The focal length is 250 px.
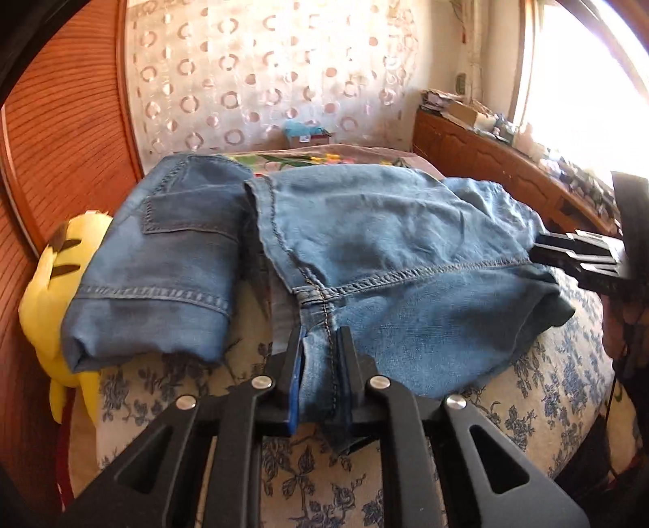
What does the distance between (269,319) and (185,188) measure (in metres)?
0.18

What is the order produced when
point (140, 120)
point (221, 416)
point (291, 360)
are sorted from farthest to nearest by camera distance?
point (140, 120), point (291, 360), point (221, 416)

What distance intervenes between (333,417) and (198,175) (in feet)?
0.96

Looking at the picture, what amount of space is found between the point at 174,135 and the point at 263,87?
0.78 metres

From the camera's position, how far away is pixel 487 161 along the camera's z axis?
4.147 ft

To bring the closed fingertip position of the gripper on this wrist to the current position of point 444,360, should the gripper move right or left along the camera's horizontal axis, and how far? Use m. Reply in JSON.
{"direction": "right", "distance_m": 0.077}

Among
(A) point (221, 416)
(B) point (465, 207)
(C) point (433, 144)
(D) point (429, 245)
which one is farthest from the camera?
(C) point (433, 144)

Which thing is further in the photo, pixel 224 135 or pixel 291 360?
pixel 224 135

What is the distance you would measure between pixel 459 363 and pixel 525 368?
10.9 centimetres

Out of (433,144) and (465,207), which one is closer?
(465,207)

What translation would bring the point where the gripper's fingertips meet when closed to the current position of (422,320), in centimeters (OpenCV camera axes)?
(6.4, -0.2, 1.9)

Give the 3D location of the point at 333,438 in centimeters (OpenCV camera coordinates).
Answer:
(0.5, 8.7, 10.7)

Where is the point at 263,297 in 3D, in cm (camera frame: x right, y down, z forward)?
(-5.2, 2.4, 21.3)

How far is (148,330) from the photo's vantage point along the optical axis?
12.3 cm

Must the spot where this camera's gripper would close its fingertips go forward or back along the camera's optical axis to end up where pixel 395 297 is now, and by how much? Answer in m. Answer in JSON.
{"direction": "forward", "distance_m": 0.031}

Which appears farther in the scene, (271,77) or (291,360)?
(271,77)

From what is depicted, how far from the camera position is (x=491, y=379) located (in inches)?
6.30

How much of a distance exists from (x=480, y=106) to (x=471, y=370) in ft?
6.88

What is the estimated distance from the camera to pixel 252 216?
8.98 inches

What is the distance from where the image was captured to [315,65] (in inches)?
55.68

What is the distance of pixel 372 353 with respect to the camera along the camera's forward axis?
134 mm

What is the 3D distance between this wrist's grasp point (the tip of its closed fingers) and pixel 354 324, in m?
0.03

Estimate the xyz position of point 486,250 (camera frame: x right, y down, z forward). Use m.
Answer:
(0.168, -0.019, 0.215)

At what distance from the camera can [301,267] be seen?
17.2 cm

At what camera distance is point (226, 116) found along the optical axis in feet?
5.03

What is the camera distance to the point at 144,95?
1160 mm

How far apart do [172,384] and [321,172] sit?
24.1 cm
